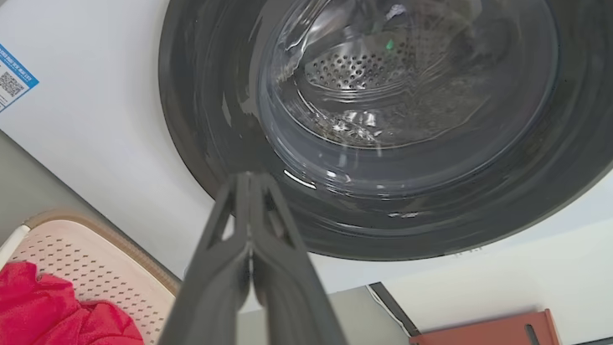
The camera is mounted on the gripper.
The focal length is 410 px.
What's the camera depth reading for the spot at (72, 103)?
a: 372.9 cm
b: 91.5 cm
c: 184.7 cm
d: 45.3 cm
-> d
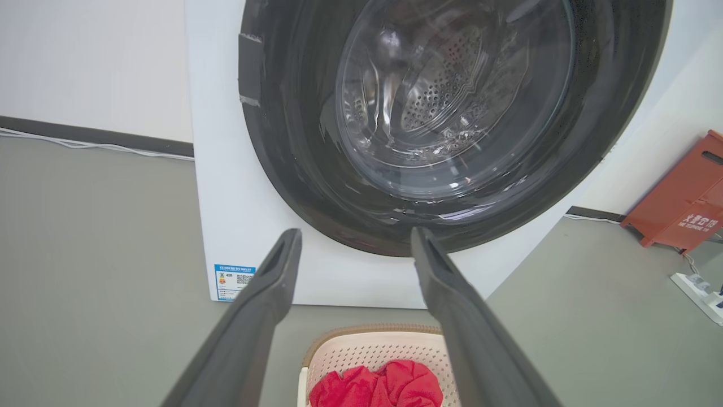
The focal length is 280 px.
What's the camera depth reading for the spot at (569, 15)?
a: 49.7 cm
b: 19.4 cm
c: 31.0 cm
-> c
